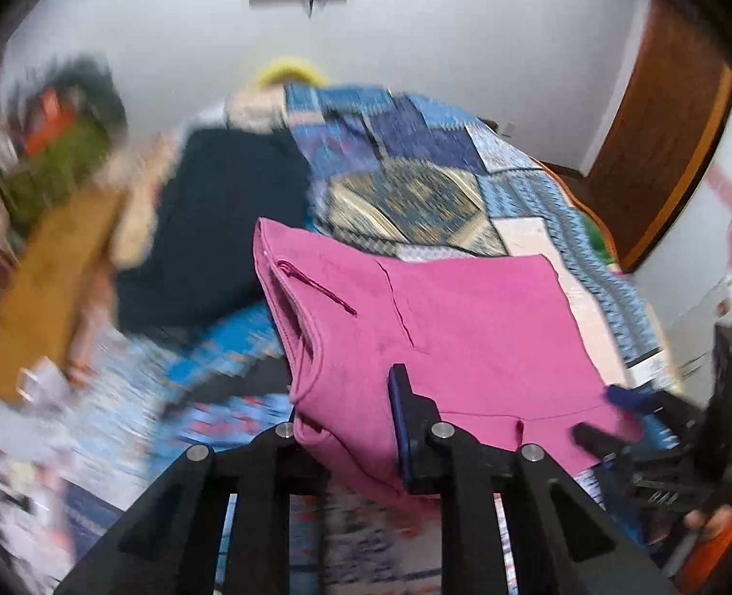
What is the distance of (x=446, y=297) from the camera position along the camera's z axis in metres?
0.220

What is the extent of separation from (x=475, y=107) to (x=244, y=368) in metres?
1.735

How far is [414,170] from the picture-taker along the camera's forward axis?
1.295ft

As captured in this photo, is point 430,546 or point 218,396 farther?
point 218,396

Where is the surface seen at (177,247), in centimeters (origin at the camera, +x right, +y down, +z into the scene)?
(-21.6, -5.8, 28.7)

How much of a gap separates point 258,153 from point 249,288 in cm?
22.7

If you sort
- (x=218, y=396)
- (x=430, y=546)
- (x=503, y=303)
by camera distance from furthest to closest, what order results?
(x=503, y=303)
(x=218, y=396)
(x=430, y=546)

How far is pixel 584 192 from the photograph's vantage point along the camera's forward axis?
1.650m

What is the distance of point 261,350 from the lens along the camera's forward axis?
0.592ft

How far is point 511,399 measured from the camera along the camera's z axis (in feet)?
0.552

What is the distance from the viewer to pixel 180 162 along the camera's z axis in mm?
318

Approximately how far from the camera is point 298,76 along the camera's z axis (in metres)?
1.051

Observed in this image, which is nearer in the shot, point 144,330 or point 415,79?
point 144,330

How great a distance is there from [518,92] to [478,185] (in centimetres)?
146.6

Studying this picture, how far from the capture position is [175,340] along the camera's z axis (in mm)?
300

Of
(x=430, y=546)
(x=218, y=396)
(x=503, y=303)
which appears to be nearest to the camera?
(x=430, y=546)

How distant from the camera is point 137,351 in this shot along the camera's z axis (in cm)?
26.3

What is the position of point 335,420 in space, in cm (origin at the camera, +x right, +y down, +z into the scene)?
(-1.0, 3.8, 8.5)

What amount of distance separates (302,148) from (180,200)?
0.283 m

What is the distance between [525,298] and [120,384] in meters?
0.440

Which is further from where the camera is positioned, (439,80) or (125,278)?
(439,80)

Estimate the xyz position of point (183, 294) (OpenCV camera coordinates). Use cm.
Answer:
(-18.7, -0.3, 26.2)

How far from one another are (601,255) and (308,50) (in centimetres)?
134.6
